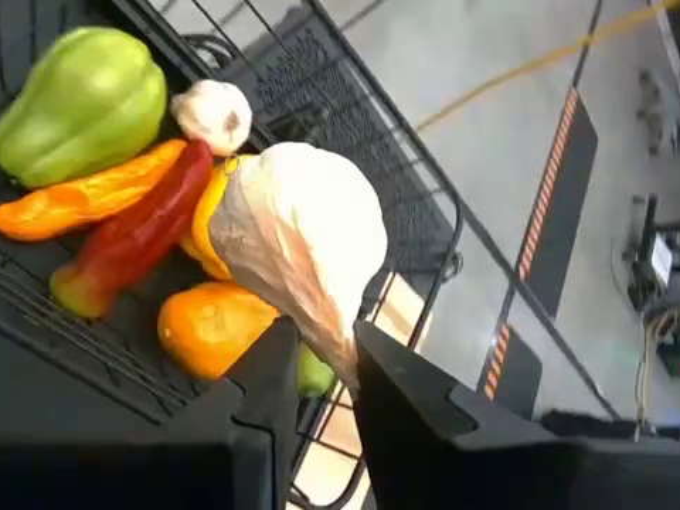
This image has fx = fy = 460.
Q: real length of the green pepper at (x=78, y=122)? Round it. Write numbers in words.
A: four inches
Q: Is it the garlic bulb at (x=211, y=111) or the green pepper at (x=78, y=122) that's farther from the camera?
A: the garlic bulb
